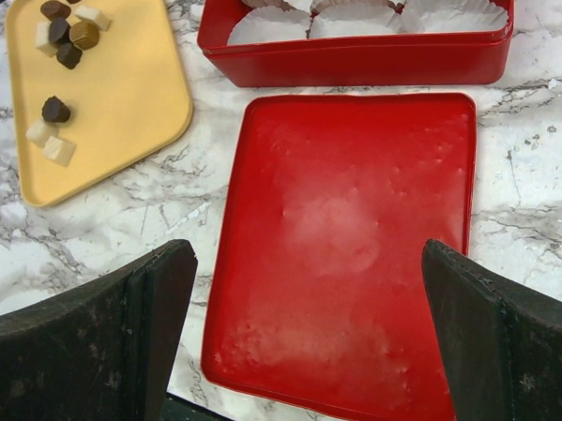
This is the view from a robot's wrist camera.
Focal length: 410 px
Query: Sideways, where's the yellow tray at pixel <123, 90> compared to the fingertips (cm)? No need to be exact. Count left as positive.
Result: 21
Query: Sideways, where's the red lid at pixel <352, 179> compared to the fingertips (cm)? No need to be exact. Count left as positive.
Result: -3
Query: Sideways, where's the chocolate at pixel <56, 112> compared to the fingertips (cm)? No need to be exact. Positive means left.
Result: 28
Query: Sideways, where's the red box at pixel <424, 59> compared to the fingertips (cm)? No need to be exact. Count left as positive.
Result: -8
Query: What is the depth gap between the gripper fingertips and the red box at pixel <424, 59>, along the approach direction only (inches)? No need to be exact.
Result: 8
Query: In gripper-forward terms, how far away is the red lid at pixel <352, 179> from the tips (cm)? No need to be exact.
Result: 15
